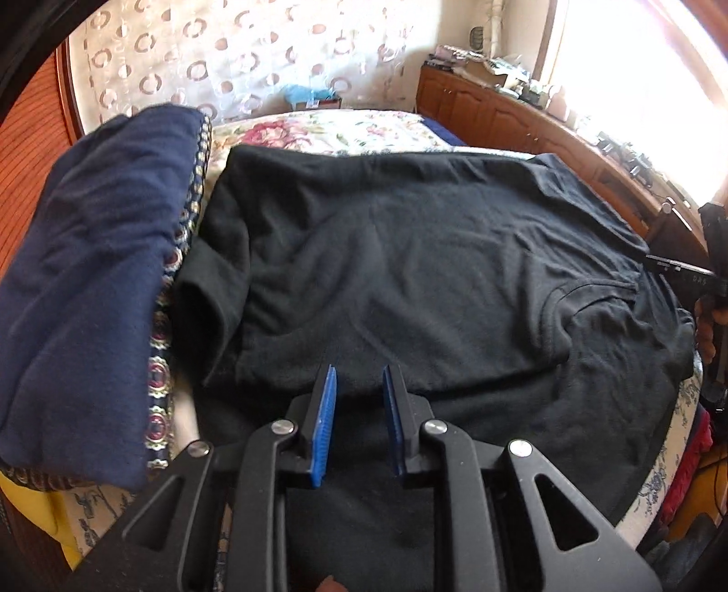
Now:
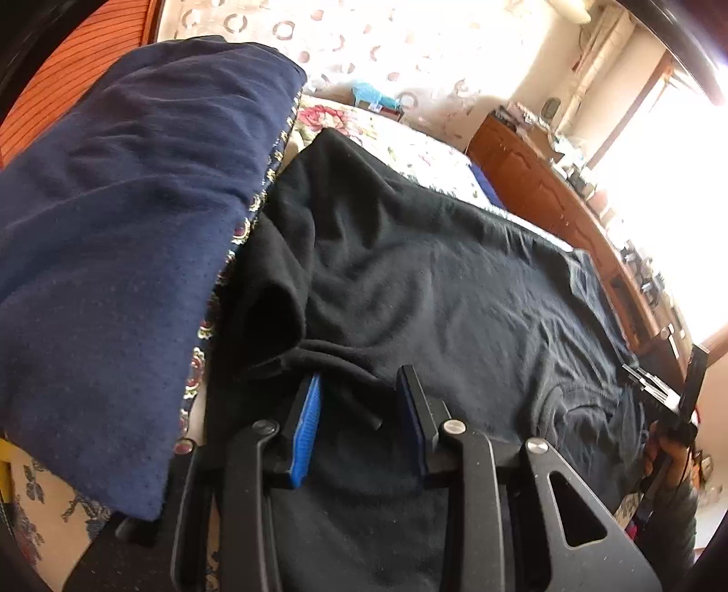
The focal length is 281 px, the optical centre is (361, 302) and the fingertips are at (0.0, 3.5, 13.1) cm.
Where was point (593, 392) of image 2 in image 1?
[604, 285]
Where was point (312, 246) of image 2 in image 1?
[247, 249]
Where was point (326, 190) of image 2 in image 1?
[249, 197]
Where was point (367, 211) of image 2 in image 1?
[295, 199]
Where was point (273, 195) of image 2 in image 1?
[206, 221]
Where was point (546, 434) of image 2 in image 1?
[553, 339]
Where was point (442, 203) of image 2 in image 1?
[364, 161]
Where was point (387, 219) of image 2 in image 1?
[314, 197]
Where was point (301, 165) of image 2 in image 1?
[223, 186]
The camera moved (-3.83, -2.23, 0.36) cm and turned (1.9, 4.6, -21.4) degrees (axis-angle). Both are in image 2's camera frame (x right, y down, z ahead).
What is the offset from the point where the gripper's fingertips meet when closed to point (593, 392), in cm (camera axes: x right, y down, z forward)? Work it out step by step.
Match in image 1: (604, 285)
Lens distortion: too large to triangulate
Depth ≈ 20.8 cm
Right of the camera ≈ 24.5 cm
Down from the camera ≈ 9.5 cm
Offset = (right, down, depth) - fingertips = (24.5, 9.5, 20.8) - (0.0, 3.5, 13.1) = (24.5, 6.0, 7.7) cm
Between the fingers? no
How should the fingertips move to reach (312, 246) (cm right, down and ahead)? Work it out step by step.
Match in image 1: (247, 249)
Lens distortion: too large to triangulate
Depth ≈ 14.8 cm
Right of the camera = (x - centre x) · depth / focal length = (312 - 361) · 14.8 / 281 = -2.6 cm
Down from the camera = (y - centre y) · depth / focal length = (246 - 302) · 14.8 / 281 = -2.9 cm
Offset = (right, down, depth) - fingertips = (-2.6, -2.9, 14.8) - (0.0, 3.5, 13.1) = (-2.6, -6.4, 1.7) cm
Between the fingers? no
